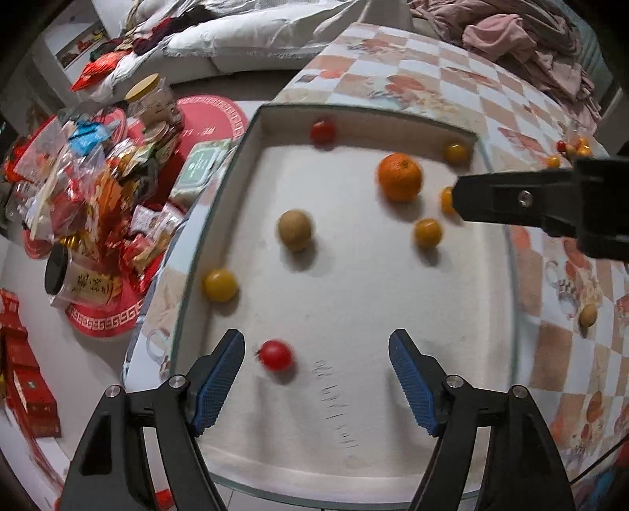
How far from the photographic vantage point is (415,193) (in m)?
0.161

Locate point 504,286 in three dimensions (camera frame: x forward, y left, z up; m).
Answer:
(0.131, -0.130, -0.012)

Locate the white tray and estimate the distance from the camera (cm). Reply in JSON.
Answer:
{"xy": [393, 464], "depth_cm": 11.6}

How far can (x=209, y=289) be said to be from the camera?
5.72 inches

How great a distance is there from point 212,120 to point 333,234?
58.0 centimetres

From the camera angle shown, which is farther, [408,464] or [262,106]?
[262,106]

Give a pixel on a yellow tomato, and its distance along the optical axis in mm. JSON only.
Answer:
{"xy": [220, 284], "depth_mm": 146}

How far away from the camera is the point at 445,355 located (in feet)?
0.454

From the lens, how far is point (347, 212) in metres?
0.176

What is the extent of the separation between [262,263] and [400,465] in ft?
0.568

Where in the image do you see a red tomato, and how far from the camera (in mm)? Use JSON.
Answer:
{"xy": [276, 355], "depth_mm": 130}

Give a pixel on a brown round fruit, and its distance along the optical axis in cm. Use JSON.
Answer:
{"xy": [296, 230], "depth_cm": 14.8}

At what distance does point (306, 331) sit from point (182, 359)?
81mm

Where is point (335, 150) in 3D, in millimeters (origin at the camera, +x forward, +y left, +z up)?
(198, -17, 105)

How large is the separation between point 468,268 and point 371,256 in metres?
0.077

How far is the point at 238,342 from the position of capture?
10.4 cm

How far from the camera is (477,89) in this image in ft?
0.788

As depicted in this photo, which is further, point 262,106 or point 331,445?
point 262,106

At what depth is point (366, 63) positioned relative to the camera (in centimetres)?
26.0

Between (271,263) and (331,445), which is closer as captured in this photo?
(331,445)

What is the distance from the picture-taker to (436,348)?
0.460 ft
